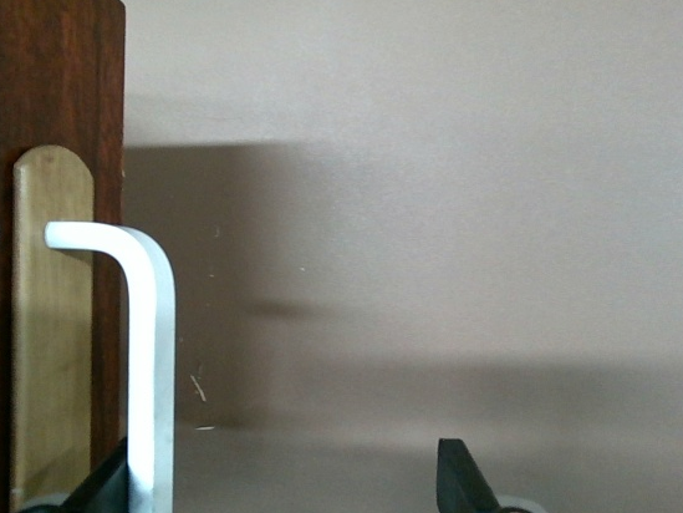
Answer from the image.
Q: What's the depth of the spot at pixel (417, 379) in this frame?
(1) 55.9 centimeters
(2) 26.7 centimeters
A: 2
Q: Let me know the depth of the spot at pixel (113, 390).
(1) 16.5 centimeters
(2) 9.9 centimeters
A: 1
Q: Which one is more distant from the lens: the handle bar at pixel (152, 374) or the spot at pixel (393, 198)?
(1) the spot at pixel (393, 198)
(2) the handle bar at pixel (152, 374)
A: 1
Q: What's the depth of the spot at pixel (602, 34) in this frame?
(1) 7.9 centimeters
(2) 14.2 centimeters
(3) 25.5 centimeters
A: 3
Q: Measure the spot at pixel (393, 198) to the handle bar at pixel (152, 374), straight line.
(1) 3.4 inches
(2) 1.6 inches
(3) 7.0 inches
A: 3
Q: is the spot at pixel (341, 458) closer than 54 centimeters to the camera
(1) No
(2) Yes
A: 2
